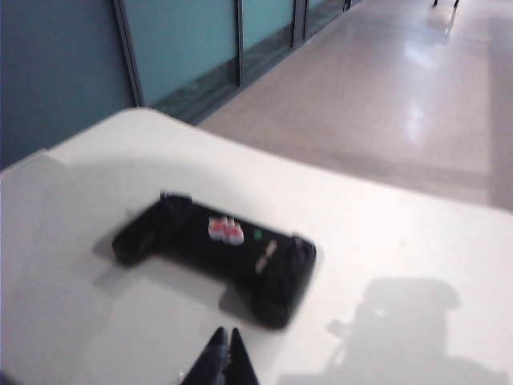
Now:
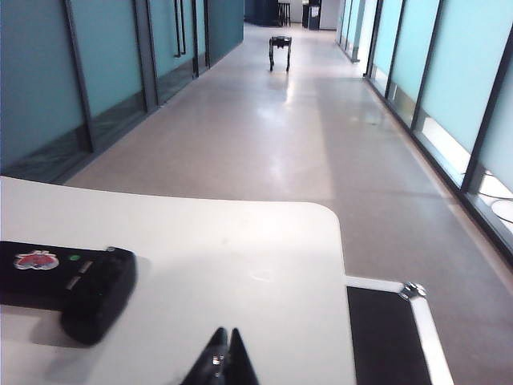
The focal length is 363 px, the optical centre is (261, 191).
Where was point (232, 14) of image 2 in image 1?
out of view
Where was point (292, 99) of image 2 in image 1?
[455, 42]
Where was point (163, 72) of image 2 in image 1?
[315, 3]
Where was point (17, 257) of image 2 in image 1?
[209, 221]
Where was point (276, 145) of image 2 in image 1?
[428, 99]
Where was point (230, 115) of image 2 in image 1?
[379, 57]
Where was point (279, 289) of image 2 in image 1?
[467, 322]
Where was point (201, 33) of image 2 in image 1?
out of view
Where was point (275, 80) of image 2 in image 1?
[438, 18]
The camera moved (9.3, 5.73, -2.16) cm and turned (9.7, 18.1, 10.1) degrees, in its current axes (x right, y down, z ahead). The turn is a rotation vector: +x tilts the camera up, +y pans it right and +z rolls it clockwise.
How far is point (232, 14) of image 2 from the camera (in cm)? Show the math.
Same point in image 1: out of view, so can't triangulate
Depth by eye ≈ 621.4 cm
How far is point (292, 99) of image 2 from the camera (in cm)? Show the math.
Same point in image 1: (455, 42)
Lens distortion: small
Corrected for the turn = (455, 42) rotated by (-9.7, -18.1, -10.1) degrees = (300, 103)
Disparity in x = 300 - 292 = 8 px, too small to triangulate
Depth by eye ≈ 403.6 cm
